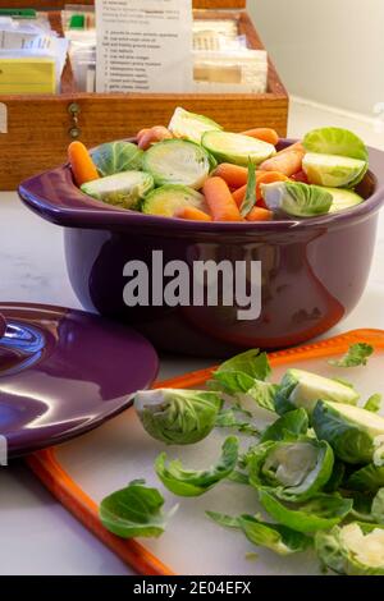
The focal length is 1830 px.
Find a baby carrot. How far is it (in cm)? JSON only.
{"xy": [81, 164], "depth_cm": 112.9}
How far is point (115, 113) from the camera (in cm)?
143.7
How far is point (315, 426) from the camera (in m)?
0.960
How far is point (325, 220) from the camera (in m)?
1.065
